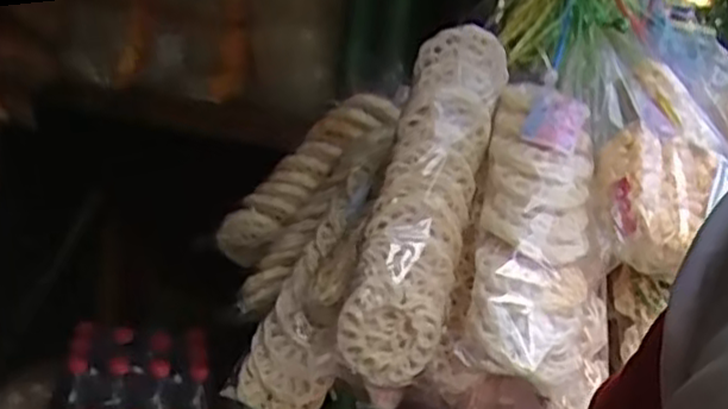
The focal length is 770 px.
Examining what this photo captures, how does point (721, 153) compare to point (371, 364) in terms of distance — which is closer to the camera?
point (371, 364)

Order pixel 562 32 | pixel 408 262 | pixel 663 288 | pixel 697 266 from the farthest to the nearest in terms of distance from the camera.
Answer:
pixel 562 32 → pixel 663 288 → pixel 408 262 → pixel 697 266

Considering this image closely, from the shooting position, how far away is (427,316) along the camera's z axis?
29.46 inches

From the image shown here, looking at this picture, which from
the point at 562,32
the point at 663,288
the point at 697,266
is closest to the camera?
the point at 697,266

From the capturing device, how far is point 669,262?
2.550ft

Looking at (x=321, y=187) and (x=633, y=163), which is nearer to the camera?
(x=633, y=163)

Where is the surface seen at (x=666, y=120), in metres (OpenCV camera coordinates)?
(0.331, -0.092, 0.843)

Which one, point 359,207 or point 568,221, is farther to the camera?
point 359,207

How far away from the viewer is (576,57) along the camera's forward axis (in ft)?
3.137

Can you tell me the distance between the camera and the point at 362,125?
3.393 feet

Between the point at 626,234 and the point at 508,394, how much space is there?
272 mm

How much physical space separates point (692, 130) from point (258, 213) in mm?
557

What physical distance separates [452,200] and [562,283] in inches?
5.53

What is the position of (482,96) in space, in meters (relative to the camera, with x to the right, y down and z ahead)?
(0.126, -0.115, 0.822)

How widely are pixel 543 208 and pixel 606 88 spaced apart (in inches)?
9.19

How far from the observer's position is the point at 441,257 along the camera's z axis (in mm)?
769

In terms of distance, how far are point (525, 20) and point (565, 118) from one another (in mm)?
218

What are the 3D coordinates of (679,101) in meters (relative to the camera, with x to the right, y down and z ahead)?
(0.361, -0.118, 0.882)

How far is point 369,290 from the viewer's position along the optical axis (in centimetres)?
74.4

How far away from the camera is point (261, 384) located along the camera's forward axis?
897 millimetres

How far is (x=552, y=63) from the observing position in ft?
3.104

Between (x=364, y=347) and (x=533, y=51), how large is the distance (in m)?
0.442

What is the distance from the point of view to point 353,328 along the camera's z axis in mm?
742
